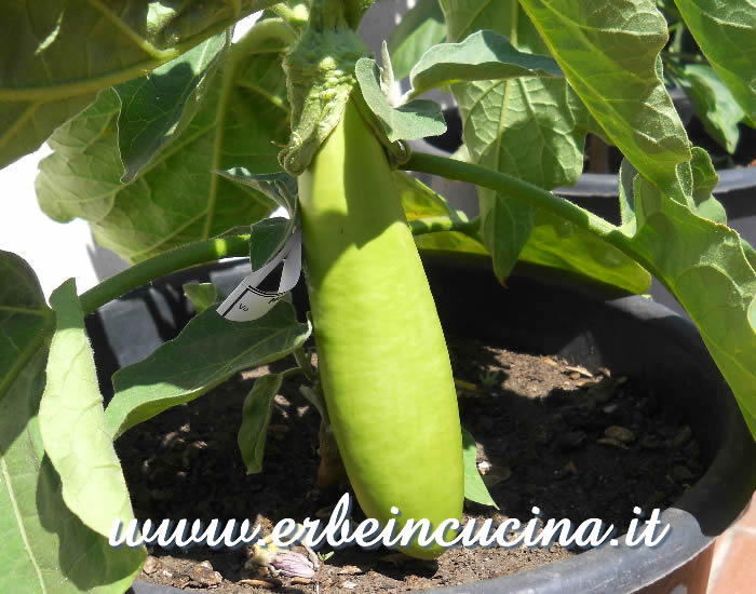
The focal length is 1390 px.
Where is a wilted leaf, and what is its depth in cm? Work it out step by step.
Location: (201, 362)
Opposite edges: (106, 409), (294, 316)
Apparent size = sqrt((294 - 106)^2 + (409 - 316)^2) = 210 px
Real size: about 9.1 cm
Depth = focal length * real size / apparent size = 1390 * 9.1 / 210 = 60.2 cm
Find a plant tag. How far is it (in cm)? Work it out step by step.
Location: (261, 299)
Opposite edges: (226, 319), (301, 247)
Apparent size = sqrt((301 - 226)^2 + (319 - 247)^2) = 104 px
Real size: about 4.5 cm
Depth = focal length * real size / apparent size = 1390 * 4.5 / 104 = 60.1 cm
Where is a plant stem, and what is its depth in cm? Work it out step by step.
Location: (529, 198)
Opposite edges: (415, 152), (657, 267)
Apparent size = sqrt((657 - 415)^2 + (267 - 152)^2) = 268 px
Real size: about 12.1 cm
Depth = focal length * real size / apparent size = 1390 * 12.1 / 268 = 62.8 cm
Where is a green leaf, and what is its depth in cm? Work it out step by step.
Location: (80, 423)
Opposite edges: (56, 289), (102, 534)
Apparent size = sqrt((102 - 56)^2 + (534 - 289)^2) = 249 px
Real size: about 9.5 cm
Depth = focal length * real size / apparent size = 1390 * 9.5 / 249 = 53.0 cm
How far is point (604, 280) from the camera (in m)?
0.813
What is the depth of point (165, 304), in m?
0.835
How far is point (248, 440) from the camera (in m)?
0.669
